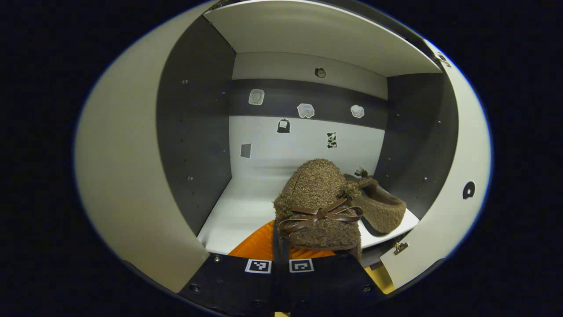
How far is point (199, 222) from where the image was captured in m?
0.190

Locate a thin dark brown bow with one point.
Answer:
(321,215)

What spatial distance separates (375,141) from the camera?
381 millimetres

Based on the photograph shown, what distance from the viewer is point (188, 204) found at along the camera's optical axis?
0.534ft

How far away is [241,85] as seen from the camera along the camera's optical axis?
309 millimetres

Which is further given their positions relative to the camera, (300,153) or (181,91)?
(300,153)

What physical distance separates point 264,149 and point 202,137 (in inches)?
7.76

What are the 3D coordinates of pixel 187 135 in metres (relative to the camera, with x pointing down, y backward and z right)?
(-0.040, -0.160, -0.131)

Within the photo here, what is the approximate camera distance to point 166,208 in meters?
0.099

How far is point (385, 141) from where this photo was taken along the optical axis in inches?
14.33

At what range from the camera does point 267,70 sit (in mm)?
294

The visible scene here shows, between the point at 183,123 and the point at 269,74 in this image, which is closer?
the point at 183,123

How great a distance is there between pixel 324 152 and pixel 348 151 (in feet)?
0.263

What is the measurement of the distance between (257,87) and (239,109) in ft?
0.266

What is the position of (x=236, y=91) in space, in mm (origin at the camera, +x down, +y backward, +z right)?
(-208, -315, -120)

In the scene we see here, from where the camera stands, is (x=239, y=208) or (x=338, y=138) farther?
(x=338, y=138)

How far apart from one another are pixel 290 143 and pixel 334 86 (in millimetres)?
222

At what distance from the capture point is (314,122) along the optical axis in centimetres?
35.7
